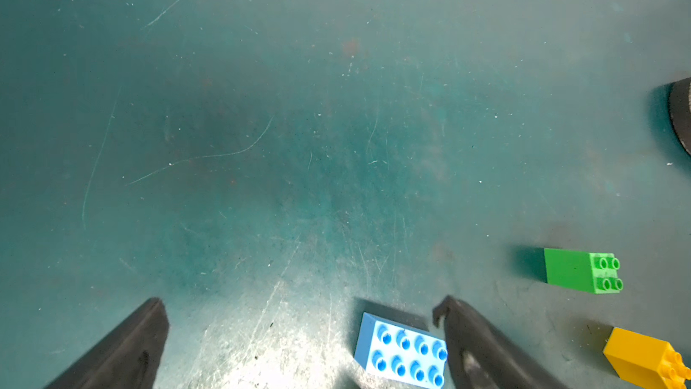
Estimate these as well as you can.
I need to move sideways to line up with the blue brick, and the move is 2.7 inches to the right.
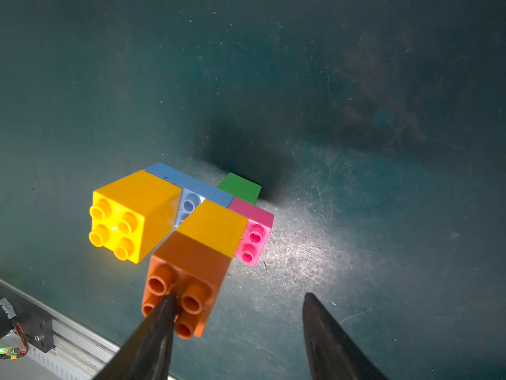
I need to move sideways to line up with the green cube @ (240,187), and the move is 0.2 inches to the right.
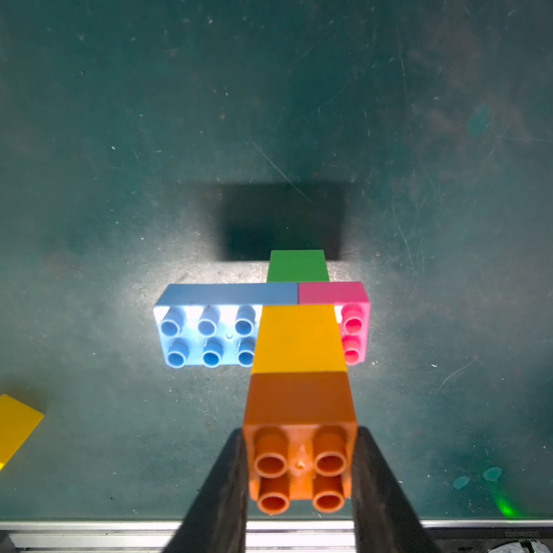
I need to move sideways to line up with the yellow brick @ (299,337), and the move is 0.1 inches to the right.
